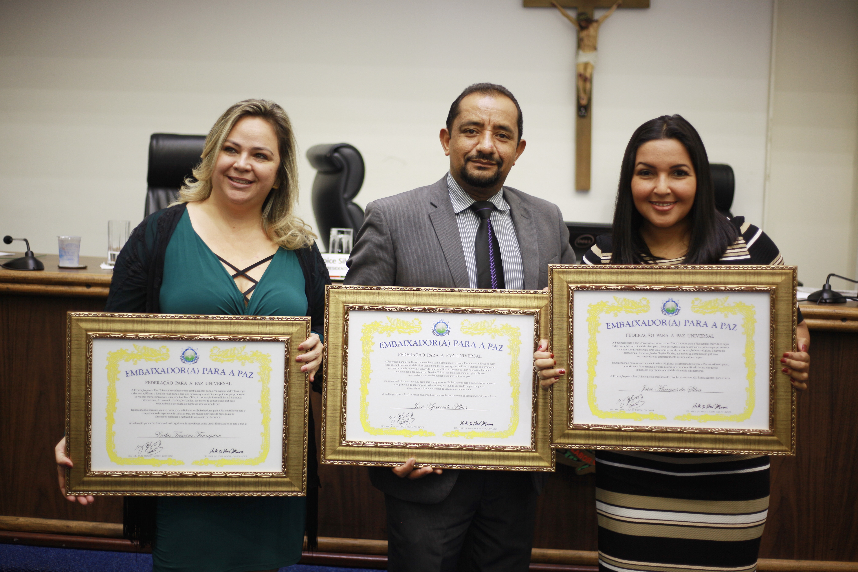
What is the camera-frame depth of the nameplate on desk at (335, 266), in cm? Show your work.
Edges: (321, 256), (349, 256)
True size across the view ≈ 10.7 cm
Apparent size = 349 − 321 = 28 px
Focal length ≈ 540 px
Depth = focal length × true size ÷ apparent size = 540 × 10.7 ÷ 28 = 206.4 cm
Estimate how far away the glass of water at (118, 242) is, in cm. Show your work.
Edges: (113, 220), (112, 265)
True size across the view ≈ 18.9 cm
Apparent size = √((113 − 112)² + (265 − 220)²) = 45 px
Depth = focal length × true size ÷ apparent size = 540 × 18.9 ÷ 45 = 226.8 cm
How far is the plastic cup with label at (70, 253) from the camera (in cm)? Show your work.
Edges: (69, 235), (69, 267)
True size across the view ≈ 12.2 cm
Apparent size = 267 − 235 = 32 px
Depth = focal length × true size ÷ apparent size = 540 × 12.2 ÷ 32 = 205.9 cm
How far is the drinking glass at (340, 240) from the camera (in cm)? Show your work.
Edges: (341, 228), (341, 253)
True size across the view ≈ 11.3 cm
Apparent size = 253 − 228 = 25 px
Depth = focal length × true size ÷ apparent size = 540 × 11.3 ÷ 25 = 244.1 cm
